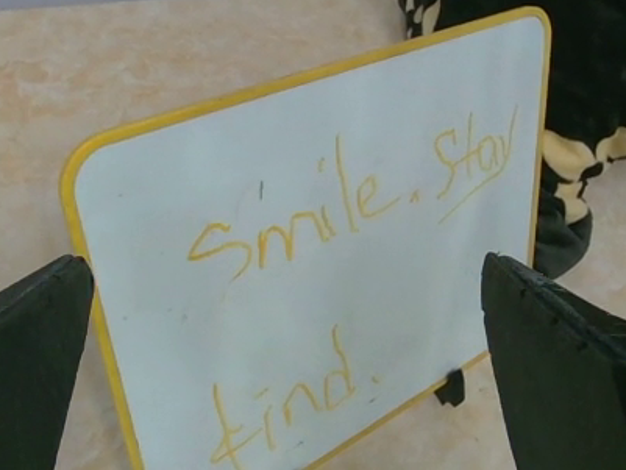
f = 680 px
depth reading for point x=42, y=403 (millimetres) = 118
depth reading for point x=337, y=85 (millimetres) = 368
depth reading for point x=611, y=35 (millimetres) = 599
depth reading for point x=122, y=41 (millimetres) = 650
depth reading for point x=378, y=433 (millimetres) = 537
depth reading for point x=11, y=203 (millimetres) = 533
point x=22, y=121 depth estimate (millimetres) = 571
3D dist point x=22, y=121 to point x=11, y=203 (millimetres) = 84
